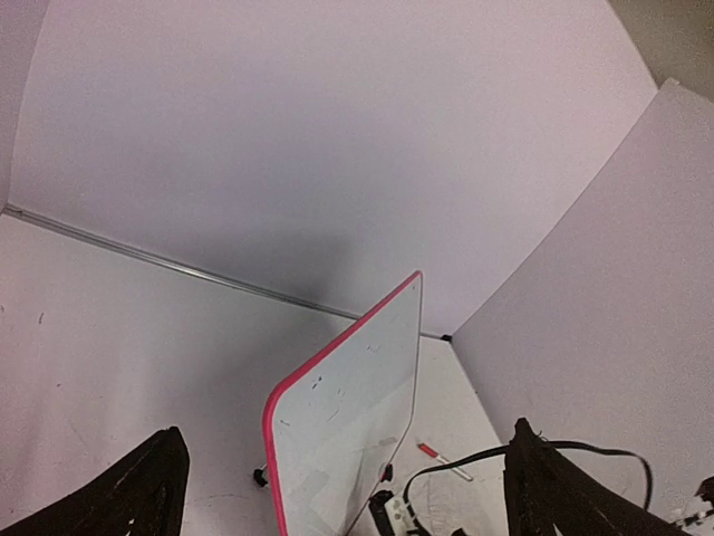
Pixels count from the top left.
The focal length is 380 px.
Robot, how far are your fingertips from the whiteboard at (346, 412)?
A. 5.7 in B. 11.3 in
B
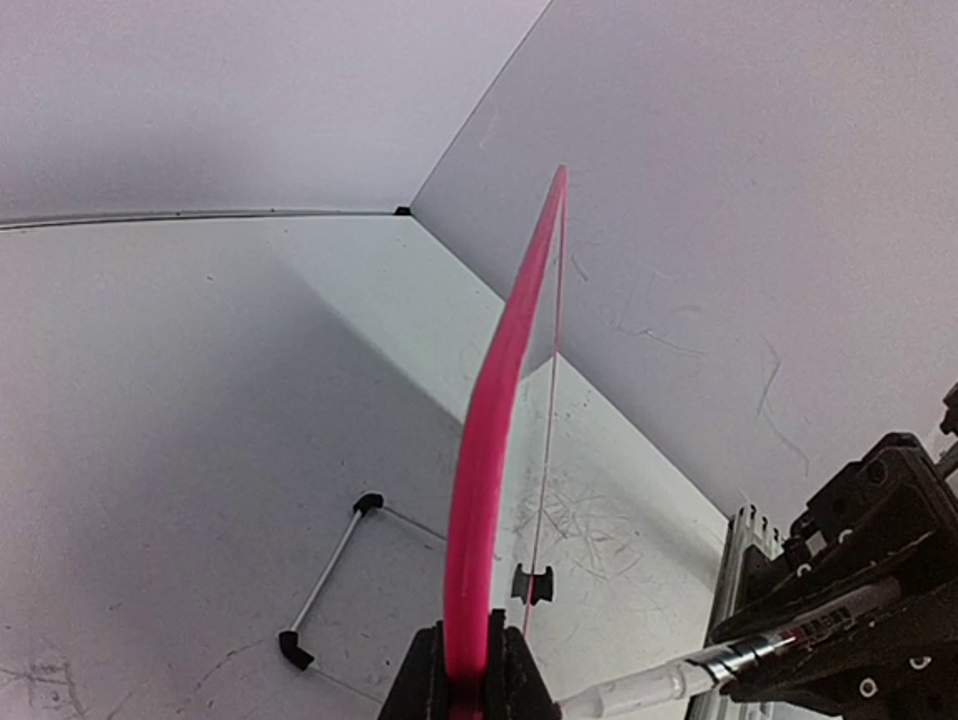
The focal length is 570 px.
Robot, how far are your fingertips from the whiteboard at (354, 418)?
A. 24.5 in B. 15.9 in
B
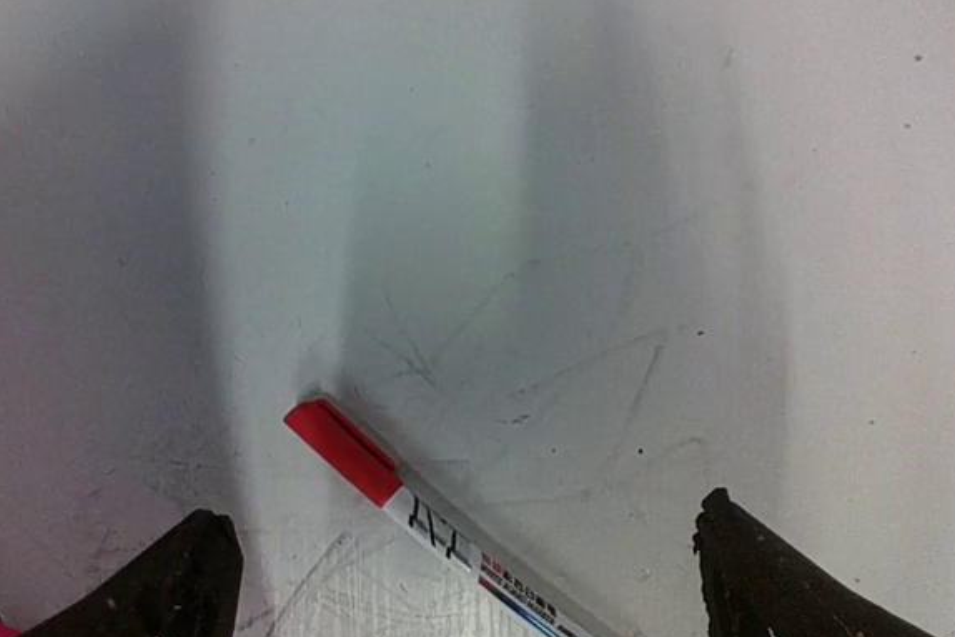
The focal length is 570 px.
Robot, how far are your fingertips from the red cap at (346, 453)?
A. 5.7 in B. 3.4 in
B
